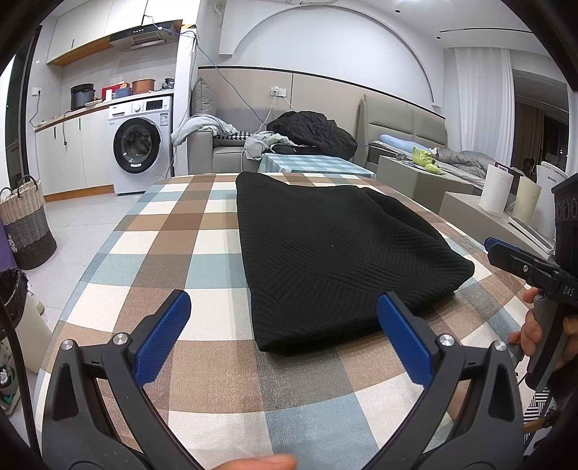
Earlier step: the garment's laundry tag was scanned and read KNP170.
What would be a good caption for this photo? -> A black garment lies on a checked cloth in a bright studio room, with gripper fingers reaching in from the front.
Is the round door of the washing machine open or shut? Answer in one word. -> Shut
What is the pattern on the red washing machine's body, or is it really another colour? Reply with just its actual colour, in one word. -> White
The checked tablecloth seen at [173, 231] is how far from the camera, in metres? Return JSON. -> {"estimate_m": 0.329}
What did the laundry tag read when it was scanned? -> It read KNP170.
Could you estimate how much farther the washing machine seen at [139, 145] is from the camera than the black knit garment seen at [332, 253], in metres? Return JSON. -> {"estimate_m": 1.494}
